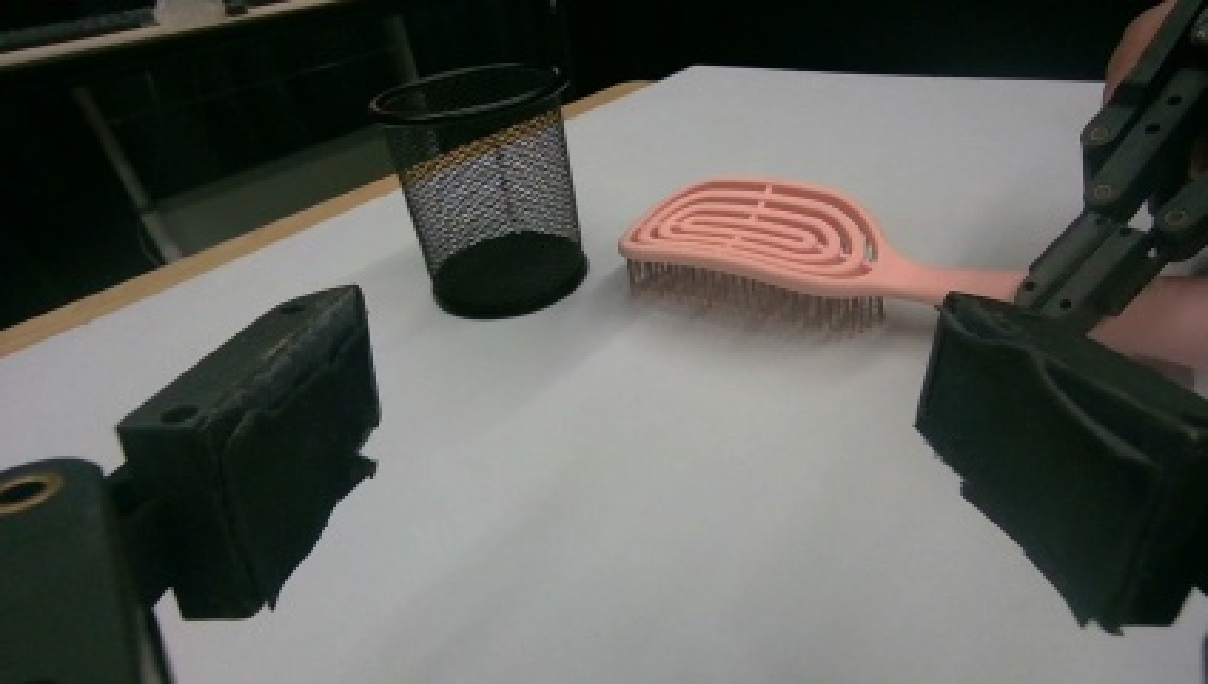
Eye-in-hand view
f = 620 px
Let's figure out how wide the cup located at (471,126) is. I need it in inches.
Looks like 3.0 inches.

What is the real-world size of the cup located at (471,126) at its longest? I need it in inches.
It comes to about 5.0 inches.

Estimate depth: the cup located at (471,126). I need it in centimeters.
About 24.9 centimeters from the camera.

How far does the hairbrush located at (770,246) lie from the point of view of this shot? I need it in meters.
It's about 0.264 meters away.

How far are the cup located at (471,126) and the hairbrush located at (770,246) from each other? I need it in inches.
I'd say 5.3 inches.

